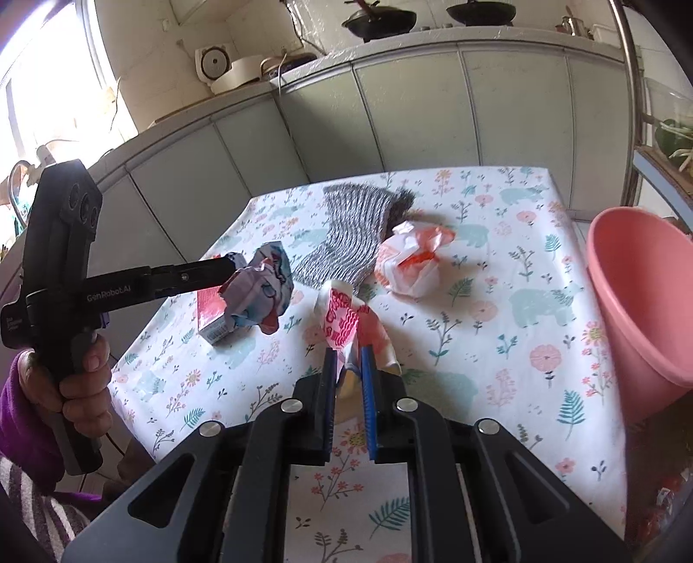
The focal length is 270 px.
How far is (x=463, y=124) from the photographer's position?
0.76 m

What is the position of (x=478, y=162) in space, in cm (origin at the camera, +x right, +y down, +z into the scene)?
(49.3, -46.7, 84.1)

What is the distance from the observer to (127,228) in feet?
1.65

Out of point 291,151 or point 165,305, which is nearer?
point 165,305

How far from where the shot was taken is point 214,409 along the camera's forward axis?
0.18 meters

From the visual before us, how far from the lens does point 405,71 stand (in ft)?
2.26

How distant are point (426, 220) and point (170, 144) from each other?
754 millimetres

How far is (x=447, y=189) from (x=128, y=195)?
73.0 cm

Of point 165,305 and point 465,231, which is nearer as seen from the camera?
point 465,231

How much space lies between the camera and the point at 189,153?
25.24 inches

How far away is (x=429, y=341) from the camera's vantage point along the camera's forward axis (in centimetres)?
17.8

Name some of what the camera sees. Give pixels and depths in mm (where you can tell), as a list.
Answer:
- orange-and-white crumpled wrapper (412,260): 192 mm
- pink basin (641,303)
- pink-and-white patterned wrapper (344,318): 150 mm

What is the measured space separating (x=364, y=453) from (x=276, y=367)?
0.10 meters

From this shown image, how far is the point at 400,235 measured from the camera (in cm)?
21.3

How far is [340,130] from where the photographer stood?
956 mm

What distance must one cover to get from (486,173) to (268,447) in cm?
37.2

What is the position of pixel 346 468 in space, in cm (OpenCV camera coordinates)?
(-0.1, 10.6, 12.9)

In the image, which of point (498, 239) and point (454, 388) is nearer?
point (454, 388)
